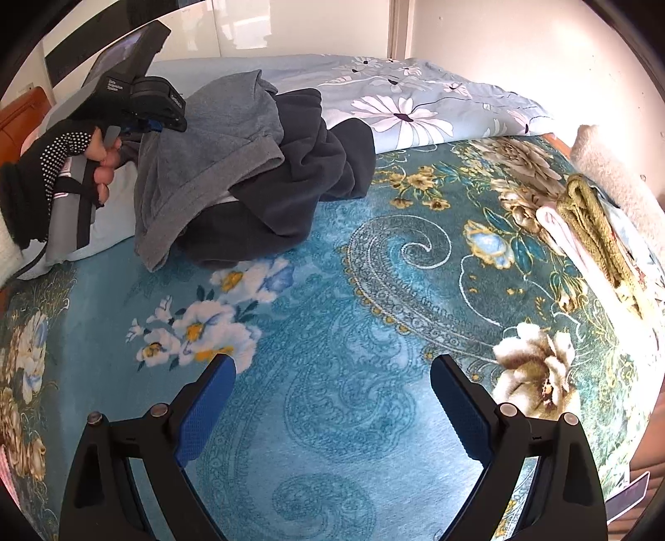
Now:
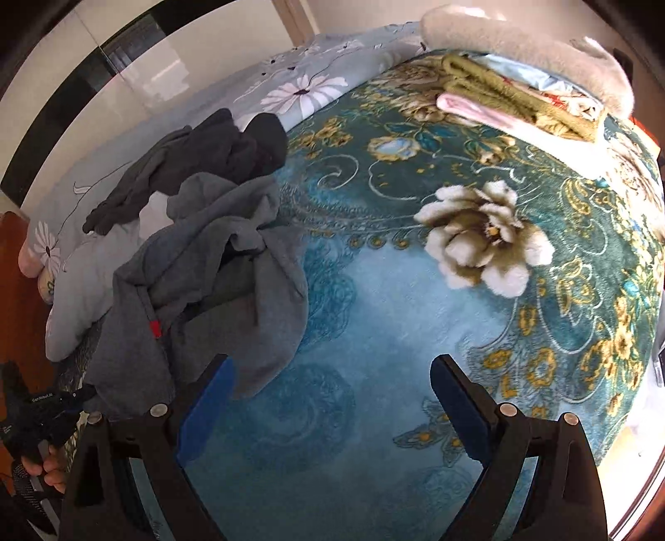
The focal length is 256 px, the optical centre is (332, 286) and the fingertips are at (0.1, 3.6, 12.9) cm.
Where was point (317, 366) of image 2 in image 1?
[346, 481]
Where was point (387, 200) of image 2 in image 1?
[473, 314]
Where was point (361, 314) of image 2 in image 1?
[412, 443]
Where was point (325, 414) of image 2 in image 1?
[339, 528]
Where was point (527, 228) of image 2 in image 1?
[571, 393]
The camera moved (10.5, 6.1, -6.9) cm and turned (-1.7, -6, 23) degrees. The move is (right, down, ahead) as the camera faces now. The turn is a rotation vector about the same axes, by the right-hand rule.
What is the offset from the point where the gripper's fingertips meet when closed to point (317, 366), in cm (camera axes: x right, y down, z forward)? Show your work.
In image 1: (346, 481)
Lens distortion: too large to triangulate
Depth by eye ~ 23.5 cm
Right of the camera ~ -1.4 cm
Down from the camera ~ 7.6 cm
Offset = (right, down, depth) - fingertips = (-1.4, 7.6, 23.5) - (0.1, 3.6, 12.9) = (-1.5, 4.0, 10.6) cm
Between the fingers? no
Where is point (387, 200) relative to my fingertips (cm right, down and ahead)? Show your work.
In image 1: (473, 314)
Lens distortion: too large to triangulate
Depth by eye ~ 29.3 cm
Right of the camera ~ 6.7 cm
Down from the camera ~ -10.5 cm
Offset = (right, down, depth) - fingertips = (6.7, -10.5, 29.3) - (0.1, 3.6, 12.9) = (6.6, -14.1, 16.4) cm
Between the fingers? no
